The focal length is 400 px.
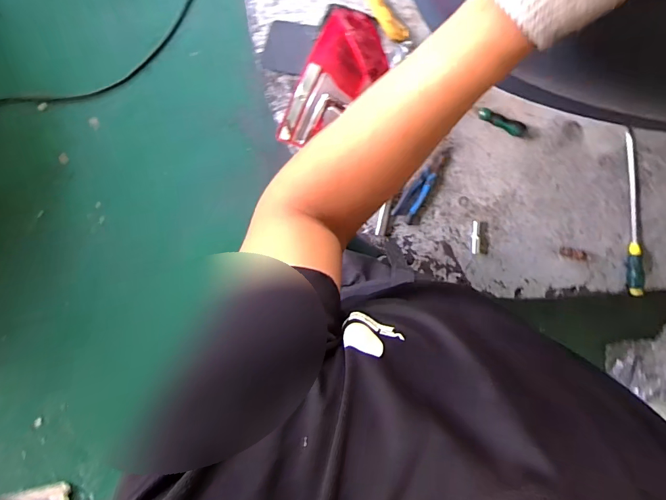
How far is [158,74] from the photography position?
1.506 m

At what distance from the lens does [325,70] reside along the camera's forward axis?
0.813 metres

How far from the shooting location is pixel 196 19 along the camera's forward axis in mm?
1460

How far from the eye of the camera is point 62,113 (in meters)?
1.388

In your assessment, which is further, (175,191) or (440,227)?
(175,191)

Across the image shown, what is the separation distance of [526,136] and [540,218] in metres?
0.203

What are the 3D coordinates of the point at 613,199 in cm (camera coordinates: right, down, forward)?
(68.6, -12.2, 97.8)

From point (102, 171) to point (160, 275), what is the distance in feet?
1.848

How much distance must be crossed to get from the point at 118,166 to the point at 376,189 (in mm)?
1497

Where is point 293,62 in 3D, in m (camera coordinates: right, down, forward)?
(-0.090, -0.431, 0.927)

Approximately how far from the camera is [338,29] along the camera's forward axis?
80.3 cm

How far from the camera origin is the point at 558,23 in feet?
0.859

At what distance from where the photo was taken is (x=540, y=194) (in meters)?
0.976

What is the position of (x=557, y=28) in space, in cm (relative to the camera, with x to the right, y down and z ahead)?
(14.8, -14.6, 26.5)

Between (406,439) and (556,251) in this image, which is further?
(556,251)

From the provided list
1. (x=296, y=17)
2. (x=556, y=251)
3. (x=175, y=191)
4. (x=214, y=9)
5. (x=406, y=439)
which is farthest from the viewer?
(x=175, y=191)

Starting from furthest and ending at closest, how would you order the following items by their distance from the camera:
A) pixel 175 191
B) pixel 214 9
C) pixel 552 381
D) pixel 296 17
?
pixel 175 191 → pixel 214 9 → pixel 296 17 → pixel 552 381

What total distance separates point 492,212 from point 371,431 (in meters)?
0.870

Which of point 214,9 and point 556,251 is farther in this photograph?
point 214,9

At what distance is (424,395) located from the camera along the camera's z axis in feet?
0.768

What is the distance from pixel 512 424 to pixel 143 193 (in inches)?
69.07

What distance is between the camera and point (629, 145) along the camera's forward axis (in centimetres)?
95.5

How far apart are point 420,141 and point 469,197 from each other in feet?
2.276
